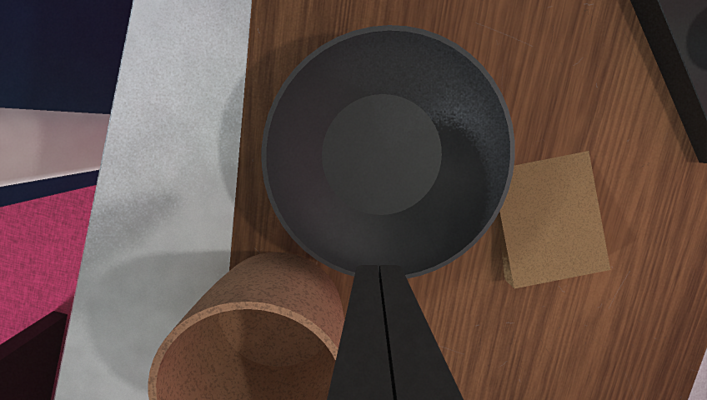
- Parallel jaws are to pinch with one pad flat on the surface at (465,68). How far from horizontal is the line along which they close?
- ~25 deg
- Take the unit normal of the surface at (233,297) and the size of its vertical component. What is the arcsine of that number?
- ~0 deg
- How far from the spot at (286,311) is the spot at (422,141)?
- ~14 cm
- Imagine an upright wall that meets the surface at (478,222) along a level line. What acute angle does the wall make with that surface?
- ~23 deg
